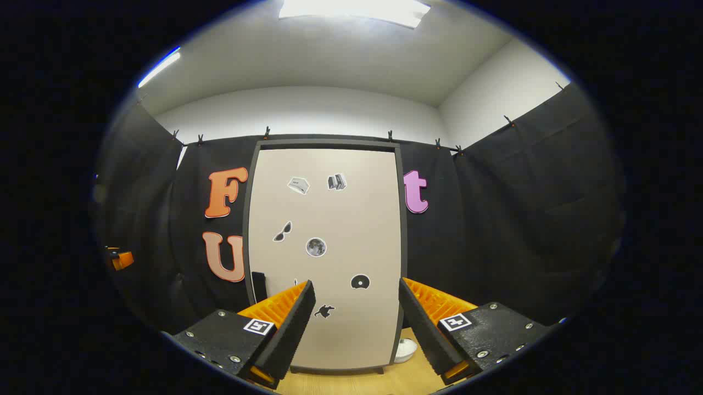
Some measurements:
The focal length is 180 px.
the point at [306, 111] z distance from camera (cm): 150
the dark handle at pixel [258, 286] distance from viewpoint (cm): 31
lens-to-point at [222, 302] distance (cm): 66
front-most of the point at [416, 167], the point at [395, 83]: point at [416, 167]
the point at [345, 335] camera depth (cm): 32
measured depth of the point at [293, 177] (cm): 41
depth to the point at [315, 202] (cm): 40
